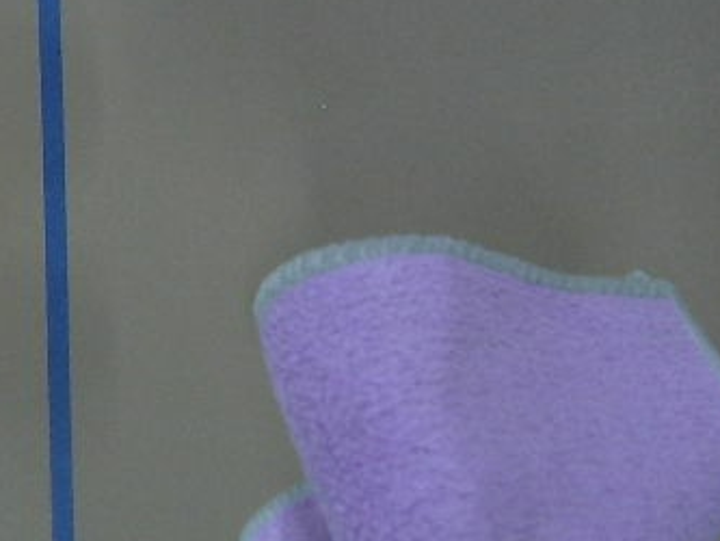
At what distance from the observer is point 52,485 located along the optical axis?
0.42 m

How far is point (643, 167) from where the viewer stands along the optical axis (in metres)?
0.35

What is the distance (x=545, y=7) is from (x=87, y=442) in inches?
9.86

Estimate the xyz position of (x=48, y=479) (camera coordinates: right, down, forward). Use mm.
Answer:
(-128, 86, 422)

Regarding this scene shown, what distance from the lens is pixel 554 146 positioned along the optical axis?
35.9 centimetres

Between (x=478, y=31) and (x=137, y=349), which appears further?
(x=137, y=349)

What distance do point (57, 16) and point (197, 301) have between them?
0.430 feet

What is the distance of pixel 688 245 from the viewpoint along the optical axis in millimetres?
351

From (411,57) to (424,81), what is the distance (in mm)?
10

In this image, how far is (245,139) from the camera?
388 millimetres

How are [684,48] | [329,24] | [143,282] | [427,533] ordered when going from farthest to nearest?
1. [143,282]
2. [329,24]
3. [684,48]
4. [427,533]

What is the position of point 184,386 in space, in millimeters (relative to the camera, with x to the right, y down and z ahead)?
(-70, 46, 403)

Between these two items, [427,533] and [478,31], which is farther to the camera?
[478,31]

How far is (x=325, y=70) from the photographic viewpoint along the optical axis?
37.8 cm

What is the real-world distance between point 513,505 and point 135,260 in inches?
10.59

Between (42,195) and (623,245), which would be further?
(42,195)

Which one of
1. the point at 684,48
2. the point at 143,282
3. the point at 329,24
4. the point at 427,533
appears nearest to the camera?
the point at 427,533

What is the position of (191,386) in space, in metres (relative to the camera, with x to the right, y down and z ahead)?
(-0.067, 0.046, 0.403)

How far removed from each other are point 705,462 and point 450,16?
20.9 cm

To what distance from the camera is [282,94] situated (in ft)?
1.26

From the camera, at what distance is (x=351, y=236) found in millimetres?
381

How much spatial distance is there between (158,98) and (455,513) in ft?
0.91

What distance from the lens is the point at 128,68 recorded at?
0.40 metres
